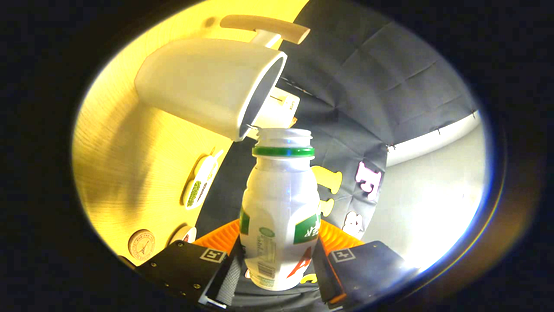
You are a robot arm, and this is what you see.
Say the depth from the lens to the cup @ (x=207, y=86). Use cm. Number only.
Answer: 6.1
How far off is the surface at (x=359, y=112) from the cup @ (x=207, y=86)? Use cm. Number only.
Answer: 136.0
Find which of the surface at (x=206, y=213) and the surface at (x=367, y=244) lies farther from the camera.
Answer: surface at (x=206, y=213)
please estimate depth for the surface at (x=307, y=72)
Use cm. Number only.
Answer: 85.5
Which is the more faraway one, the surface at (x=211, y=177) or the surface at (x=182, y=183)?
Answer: surface at (x=211, y=177)
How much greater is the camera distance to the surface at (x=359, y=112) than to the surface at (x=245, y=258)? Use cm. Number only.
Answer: 98.9
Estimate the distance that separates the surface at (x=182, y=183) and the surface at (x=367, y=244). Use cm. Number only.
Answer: 33.1
